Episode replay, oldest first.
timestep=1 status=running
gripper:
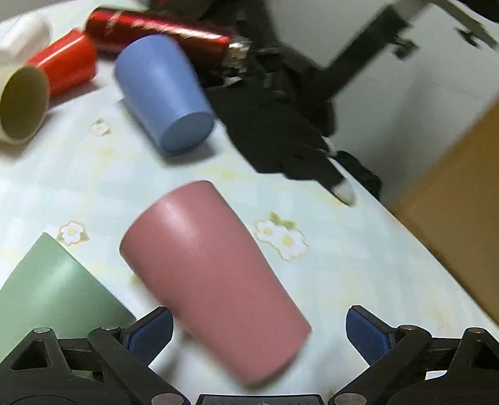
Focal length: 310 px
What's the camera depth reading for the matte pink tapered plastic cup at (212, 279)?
I'd say 6 inches.
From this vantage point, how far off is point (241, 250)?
Close to 6 inches.
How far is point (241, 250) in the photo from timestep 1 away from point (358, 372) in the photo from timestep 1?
Straight line: 5 inches.
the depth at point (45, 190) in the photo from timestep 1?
Close to 8 inches.
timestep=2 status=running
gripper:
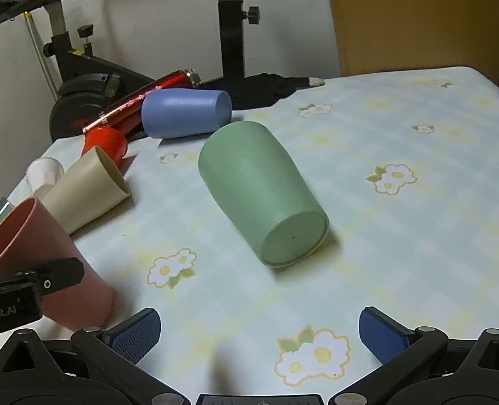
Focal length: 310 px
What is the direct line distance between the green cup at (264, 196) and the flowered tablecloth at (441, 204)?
I get 6 inches.
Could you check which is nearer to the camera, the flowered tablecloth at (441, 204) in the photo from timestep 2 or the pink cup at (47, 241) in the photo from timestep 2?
The pink cup, by the look of it.
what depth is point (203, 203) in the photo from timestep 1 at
That's 6 inches.
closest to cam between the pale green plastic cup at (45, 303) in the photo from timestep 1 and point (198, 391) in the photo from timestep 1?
The pale green plastic cup at (45, 303) in the photo from timestep 1 is closest.
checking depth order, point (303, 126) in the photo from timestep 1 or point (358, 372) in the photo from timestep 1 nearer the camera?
point (358, 372) in the photo from timestep 1
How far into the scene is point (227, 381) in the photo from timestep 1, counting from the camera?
It's about 7 inches away.
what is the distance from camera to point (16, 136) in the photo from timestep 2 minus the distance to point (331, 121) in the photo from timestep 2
25 inches behind.
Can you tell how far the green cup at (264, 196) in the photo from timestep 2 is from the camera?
It's about 8 inches away.
